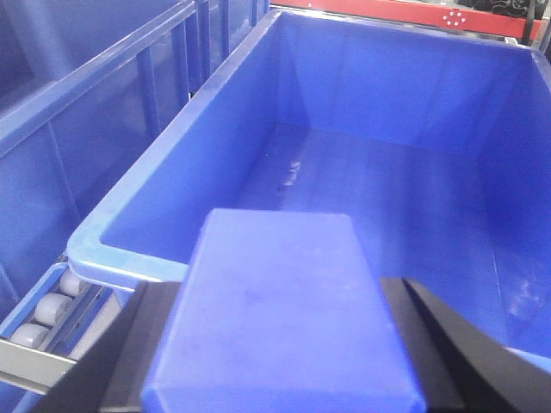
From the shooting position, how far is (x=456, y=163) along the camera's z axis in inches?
24.00

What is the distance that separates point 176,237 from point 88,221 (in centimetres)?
10.4

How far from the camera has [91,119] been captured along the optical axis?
16.79 inches

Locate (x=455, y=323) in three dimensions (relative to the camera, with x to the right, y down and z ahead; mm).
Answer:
(37, 27, 90)

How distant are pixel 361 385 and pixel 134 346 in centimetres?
4.5

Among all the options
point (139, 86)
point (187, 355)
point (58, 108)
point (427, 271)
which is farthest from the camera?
point (139, 86)

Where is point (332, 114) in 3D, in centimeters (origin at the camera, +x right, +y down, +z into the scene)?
(8.3, -11.6, 63.1)

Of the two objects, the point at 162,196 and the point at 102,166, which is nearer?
the point at 162,196

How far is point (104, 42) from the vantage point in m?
0.706

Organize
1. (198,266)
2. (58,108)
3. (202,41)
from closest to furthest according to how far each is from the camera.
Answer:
(198,266) → (58,108) → (202,41)

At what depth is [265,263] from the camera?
9.5cm

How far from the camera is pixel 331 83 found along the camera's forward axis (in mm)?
606

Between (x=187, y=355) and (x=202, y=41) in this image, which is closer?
(x=187, y=355)

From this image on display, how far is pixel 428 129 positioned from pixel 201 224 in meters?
0.372

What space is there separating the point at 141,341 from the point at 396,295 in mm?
60

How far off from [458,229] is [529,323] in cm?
14.9

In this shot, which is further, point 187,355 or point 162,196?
point 162,196

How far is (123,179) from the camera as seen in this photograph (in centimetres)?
28.8

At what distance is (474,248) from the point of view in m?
0.482

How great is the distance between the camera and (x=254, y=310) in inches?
3.17

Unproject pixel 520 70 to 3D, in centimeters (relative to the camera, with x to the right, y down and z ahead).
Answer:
(29.9, -15.0, 53.0)

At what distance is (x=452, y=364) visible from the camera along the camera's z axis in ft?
0.267

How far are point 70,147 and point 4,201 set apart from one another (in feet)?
0.270
